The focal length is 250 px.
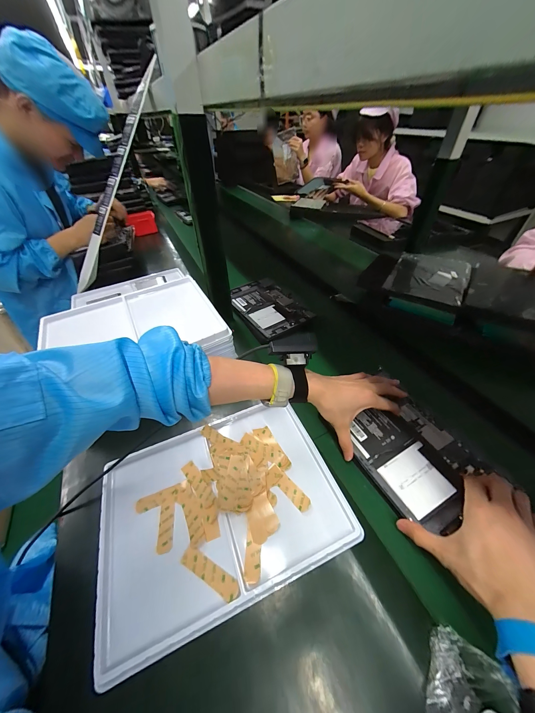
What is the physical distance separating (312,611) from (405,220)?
5.000 ft

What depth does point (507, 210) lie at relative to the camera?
5.608ft

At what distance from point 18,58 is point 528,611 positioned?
51.39 inches

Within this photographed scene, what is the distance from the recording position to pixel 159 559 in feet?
1.050

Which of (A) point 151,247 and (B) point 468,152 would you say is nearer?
(A) point 151,247

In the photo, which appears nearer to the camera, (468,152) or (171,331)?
(171,331)

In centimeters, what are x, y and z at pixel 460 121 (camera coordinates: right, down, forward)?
(45.5, -55.5, 58.6)

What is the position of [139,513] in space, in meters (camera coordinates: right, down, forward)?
(-0.185, 0.226, 0.358)

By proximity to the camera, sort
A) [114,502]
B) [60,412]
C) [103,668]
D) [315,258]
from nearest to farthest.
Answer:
[60,412]
[103,668]
[114,502]
[315,258]

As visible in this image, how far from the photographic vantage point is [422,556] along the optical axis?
1.018ft

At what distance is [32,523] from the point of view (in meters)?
0.454

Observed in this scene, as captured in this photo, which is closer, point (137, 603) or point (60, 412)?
point (60, 412)

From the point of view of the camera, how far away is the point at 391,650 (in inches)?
10.27

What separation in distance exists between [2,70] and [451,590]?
1.349 metres

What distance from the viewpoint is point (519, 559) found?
0.227 m

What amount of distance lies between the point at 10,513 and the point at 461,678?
2.263ft

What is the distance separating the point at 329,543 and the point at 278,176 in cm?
237.0

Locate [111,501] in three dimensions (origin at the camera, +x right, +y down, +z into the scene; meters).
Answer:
(-0.231, 0.215, 0.369)

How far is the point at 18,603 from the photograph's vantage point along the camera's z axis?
0.317m

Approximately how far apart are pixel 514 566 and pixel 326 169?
1954mm

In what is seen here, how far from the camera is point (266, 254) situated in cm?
118.7

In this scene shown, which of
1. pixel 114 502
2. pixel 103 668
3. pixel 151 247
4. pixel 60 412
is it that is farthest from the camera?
pixel 151 247

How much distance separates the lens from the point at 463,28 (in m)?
0.300
